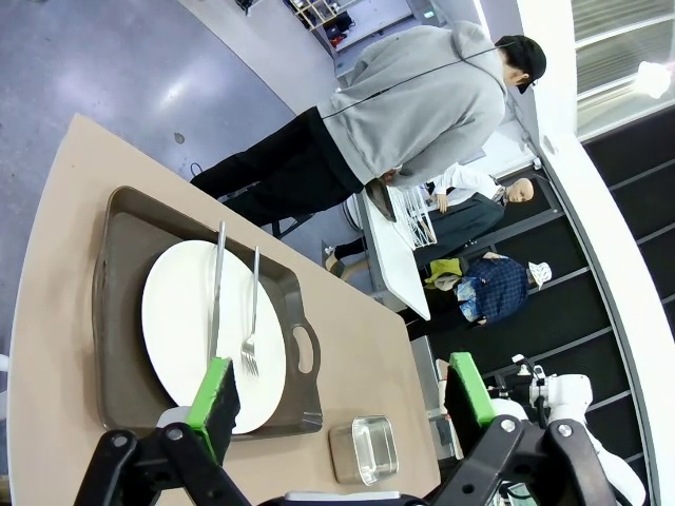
**Question:** Quick one: depth of the point at (x=630, y=390)? (Unit: m)
**Answer:** 3.07 m

**Question:** How far would I have to move to get from the point at (x=590, y=122) to the point at (x=55, y=254) in a straight line? (Unit: m)
**Answer:** 5.32 m

**Question:** Which is closer to where the photo was taken from, the point at (x=583, y=300) or the point at (x=428, y=146)?
**Answer:** the point at (x=428, y=146)

**Question:** Is the point at (x=590, y=122) nearer the camera than the point at (x=55, y=254), or is it the reverse?
**Answer:** the point at (x=55, y=254)

